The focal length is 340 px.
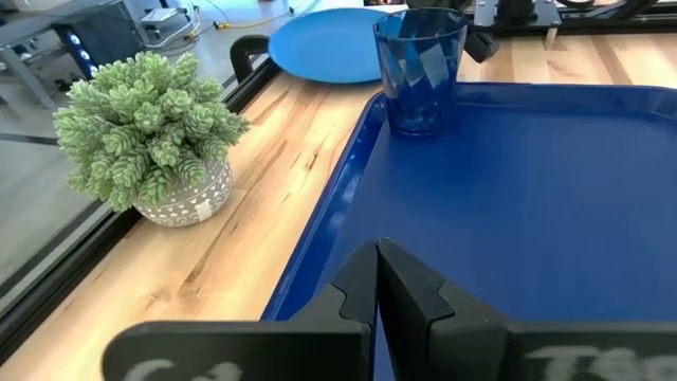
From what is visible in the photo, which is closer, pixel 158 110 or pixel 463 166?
pixel 158 110

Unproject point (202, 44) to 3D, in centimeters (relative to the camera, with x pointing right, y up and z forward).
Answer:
(-132.9, 142.3, 325.0)

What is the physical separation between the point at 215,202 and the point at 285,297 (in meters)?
0.134

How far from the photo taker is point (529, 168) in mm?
328

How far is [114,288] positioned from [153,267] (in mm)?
34

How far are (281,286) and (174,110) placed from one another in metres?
0.153

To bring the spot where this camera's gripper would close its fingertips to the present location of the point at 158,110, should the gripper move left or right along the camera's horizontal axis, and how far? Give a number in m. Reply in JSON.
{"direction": "left", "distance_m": 0.145}

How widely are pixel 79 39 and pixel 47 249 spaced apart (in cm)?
197.2

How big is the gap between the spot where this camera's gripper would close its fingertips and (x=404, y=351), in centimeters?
3.9

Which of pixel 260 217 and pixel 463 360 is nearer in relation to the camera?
pixel 463 360

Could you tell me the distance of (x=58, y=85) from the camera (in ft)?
9.719

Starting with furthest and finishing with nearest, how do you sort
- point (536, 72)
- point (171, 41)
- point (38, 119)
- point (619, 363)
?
point (171, 41)
point (38, 119)
point (536, 72)
point (619, 363)

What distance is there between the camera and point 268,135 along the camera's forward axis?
0.430 meters

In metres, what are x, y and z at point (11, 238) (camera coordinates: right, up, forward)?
(-1.615, -0.217, 1.658)

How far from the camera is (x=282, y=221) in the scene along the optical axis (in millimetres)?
321

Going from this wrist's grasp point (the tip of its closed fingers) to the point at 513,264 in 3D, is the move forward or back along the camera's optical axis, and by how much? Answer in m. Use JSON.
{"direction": "forward", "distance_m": 0.148}

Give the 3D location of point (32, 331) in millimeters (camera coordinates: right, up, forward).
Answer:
(-245, -109, 269)

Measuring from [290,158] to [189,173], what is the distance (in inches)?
5.64

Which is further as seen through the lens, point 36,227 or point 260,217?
point 36,227

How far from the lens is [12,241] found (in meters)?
1.638

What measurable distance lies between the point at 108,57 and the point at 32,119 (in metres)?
0.754

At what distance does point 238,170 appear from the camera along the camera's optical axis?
384 millimetres

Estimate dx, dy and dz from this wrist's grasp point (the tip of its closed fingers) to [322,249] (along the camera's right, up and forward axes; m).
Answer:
(-0.026, -0.026, 0.171)

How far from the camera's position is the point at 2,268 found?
1.524 m

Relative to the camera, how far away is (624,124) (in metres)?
0.359

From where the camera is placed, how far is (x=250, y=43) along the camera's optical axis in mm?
571

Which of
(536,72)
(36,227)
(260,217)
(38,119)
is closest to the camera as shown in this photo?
(260,217)
